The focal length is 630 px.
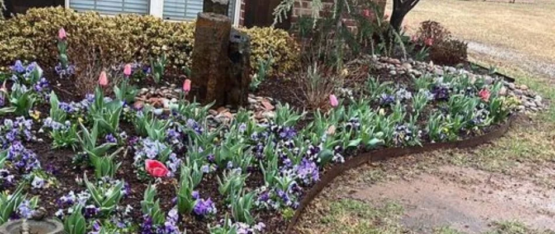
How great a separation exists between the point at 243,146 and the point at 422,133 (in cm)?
199

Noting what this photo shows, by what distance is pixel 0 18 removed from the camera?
5.50 meters

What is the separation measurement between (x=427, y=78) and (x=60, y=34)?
3.56 meters

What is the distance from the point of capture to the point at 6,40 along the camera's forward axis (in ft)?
17.2

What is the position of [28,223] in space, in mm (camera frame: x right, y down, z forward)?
(-939, 403, 2383)

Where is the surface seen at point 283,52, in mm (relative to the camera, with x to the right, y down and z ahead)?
(56, -643, 6344)

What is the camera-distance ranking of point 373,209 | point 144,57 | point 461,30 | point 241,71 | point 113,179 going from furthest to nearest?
1. point 461,30
2. point 144,57
3. point 241,71
4. point 373,209
5. point 113,179

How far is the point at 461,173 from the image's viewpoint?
4.75 m

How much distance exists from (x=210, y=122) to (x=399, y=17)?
5021 mm

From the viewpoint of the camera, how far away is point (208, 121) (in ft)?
14.8

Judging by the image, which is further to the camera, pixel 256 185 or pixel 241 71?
pixel 241 71

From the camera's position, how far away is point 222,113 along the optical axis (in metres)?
4.71

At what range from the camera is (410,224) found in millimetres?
3711

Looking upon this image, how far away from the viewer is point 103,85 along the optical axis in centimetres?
402

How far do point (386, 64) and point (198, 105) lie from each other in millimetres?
3251

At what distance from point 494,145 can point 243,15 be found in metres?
3.31

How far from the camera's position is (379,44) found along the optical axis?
299 inches

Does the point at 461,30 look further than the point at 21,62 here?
Yes

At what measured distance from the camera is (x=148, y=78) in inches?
216

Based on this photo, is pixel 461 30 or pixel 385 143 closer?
pixel 385 143

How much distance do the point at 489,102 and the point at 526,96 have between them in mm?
1601

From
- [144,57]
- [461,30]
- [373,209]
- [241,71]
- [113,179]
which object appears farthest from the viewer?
[461,30]

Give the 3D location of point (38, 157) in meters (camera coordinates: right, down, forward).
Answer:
(-1.34, 0.23, 3.53)
